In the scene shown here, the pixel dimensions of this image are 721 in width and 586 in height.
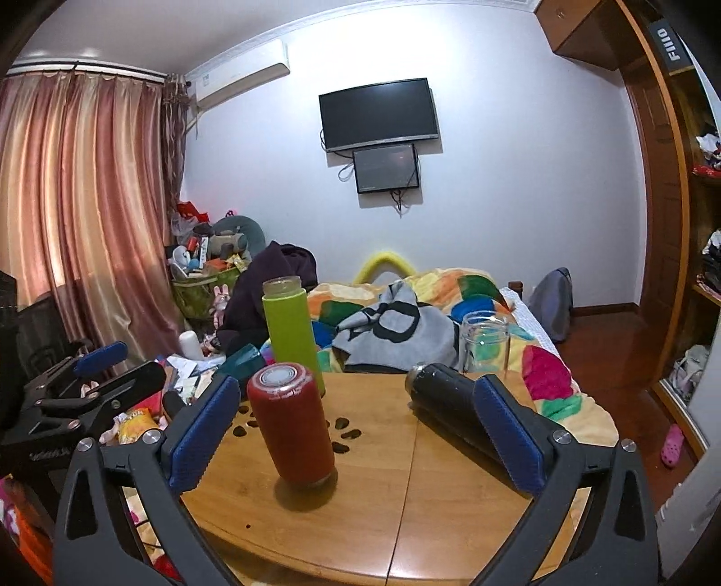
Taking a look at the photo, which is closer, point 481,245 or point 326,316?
point 326,316

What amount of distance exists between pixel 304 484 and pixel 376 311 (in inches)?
22.51

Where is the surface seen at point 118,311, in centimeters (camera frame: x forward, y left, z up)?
(132.9, 153.1, -7.9)

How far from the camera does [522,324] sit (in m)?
0.861

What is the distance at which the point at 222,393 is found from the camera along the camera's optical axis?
0.095 m

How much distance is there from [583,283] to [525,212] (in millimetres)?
735

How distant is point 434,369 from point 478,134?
1.747m

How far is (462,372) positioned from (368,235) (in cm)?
161.3

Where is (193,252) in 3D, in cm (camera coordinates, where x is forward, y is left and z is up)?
(188.7, 124.3, 36.4)

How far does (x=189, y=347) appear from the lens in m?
1.007

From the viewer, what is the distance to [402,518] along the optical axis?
19.0 cm

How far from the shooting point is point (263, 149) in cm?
180.2

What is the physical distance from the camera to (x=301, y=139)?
1721mm

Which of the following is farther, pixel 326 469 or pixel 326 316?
pixel 326 316

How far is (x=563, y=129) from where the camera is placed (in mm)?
1239

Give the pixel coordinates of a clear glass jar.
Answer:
(485, 343)

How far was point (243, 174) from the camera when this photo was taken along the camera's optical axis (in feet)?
6.250

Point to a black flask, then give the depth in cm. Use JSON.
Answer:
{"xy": [455, 408], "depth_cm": 26.9}

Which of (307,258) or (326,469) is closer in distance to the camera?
(326,469)
